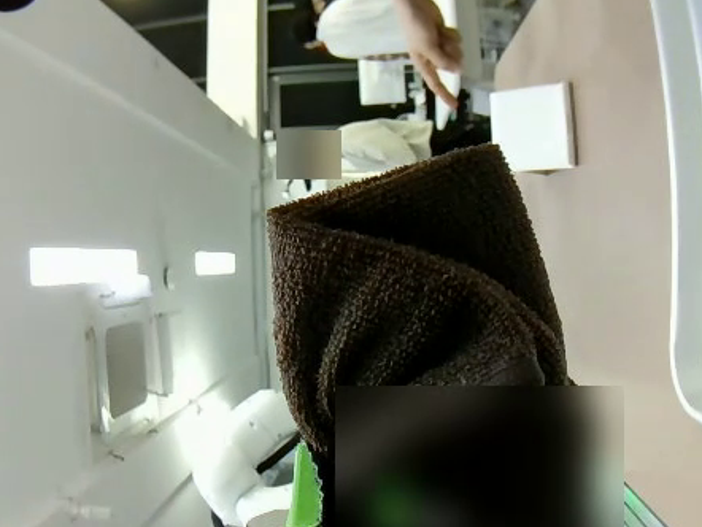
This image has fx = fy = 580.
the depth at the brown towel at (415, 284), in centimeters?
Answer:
about 10.3cm
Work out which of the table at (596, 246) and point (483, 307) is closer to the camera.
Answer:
point (483, 307)
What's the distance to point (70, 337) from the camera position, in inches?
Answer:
about 99.6in
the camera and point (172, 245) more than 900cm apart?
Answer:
no
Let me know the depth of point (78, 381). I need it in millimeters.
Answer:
about 2545mm
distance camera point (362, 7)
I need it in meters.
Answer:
about 3.295m
